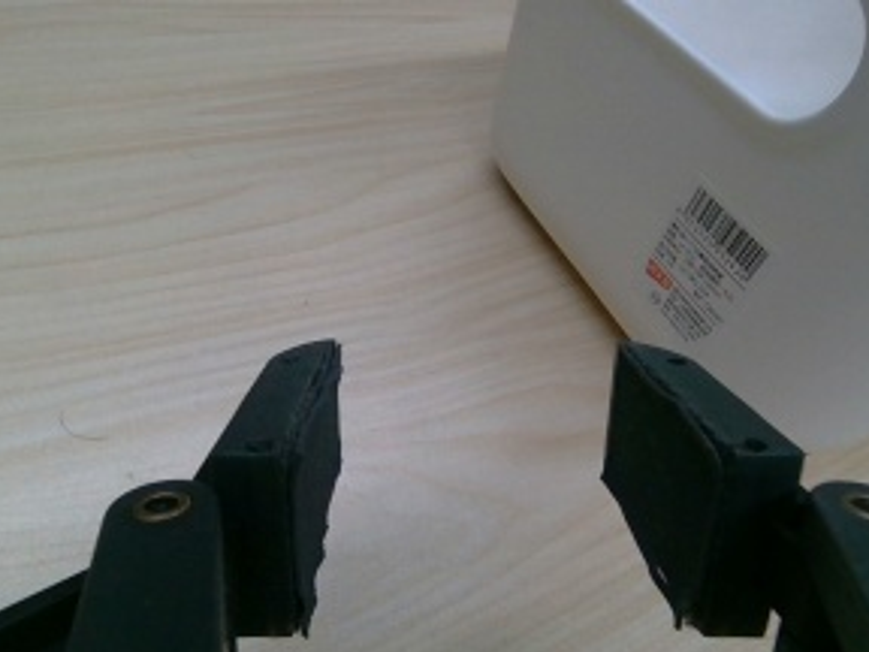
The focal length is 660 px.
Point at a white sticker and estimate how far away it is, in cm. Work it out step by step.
Location: (707, 258)
Endpoints: (665, 234), (738, 306)
Size in the image = sqrt((738 - 665)^2 + (306 - 234)^2) = 103 px
True size ≈ 2.6 cm
Distance from the camera = focal length * true size / size in the image = 660 * 2.6 / 103 = 16.7 cm
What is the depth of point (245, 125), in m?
0.249
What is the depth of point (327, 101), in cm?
26.8
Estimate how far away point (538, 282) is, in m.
0.220
